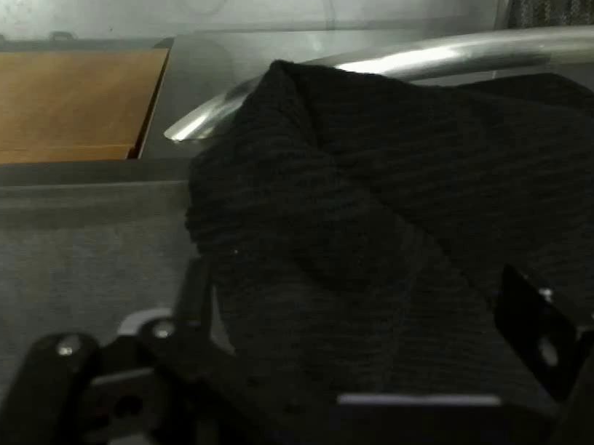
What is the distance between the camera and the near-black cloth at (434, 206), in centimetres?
about 27.4cm
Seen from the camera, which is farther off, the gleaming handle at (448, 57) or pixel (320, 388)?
the gleaming handle at (448, 57)
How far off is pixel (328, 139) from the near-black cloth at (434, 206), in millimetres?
about 64mm
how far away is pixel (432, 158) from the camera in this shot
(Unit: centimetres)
about 26.8cm
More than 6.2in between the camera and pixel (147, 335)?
no
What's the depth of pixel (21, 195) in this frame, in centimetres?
about 24.2cm
